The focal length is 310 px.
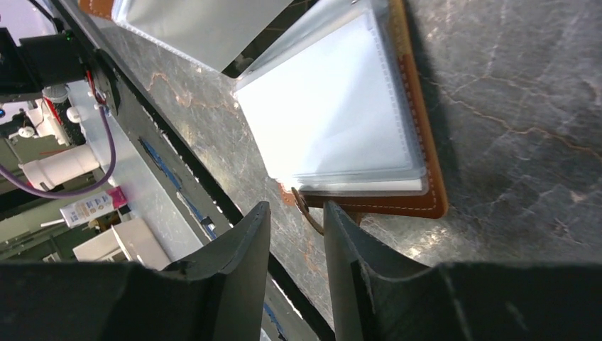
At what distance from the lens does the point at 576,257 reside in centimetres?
9.2

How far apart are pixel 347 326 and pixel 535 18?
89 mm

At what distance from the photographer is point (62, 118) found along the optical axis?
821mm

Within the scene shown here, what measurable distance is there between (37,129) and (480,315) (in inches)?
63.61

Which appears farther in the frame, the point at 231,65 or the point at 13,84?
the point at 13,84

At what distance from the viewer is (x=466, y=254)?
0.12 m

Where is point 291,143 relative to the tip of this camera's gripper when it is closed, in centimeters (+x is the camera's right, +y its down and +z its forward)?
(-0.3, -3.1, 0.2)

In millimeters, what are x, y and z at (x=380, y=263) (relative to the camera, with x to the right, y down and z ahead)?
(20, 23, 75)

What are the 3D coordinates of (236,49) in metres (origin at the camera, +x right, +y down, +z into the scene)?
(-0.028, -0.055, 0.136)

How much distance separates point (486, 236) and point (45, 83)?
0.51m

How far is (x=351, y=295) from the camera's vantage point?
2.57 inches

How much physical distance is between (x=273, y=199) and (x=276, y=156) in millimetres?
56

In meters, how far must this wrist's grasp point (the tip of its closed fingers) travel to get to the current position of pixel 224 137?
0.11

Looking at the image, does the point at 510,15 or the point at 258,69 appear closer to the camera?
the point at 510,15

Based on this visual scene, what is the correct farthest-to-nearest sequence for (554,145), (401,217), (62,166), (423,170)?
(62,166) > (401,217) > (423,170) > (554,145)

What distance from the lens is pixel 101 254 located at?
3.09m

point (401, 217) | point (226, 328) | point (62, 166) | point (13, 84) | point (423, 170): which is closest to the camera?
point (226, 328)

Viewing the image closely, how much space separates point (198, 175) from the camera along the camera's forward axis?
1.036 ft

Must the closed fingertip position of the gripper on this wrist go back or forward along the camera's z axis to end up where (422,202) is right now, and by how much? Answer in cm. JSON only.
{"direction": "back", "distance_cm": 3.6}

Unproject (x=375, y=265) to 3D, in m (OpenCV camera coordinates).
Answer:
(0.018, 0.022, 0.073)

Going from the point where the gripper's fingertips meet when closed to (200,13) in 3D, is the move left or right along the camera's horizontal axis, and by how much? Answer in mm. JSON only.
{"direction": "left", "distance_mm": 37}

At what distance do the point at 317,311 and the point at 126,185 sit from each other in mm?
568

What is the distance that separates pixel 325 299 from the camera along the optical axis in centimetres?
22.0

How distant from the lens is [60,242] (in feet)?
15.98

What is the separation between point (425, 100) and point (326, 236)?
0.06 meters

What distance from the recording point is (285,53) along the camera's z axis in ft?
0.43

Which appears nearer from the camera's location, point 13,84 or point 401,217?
point 401,217
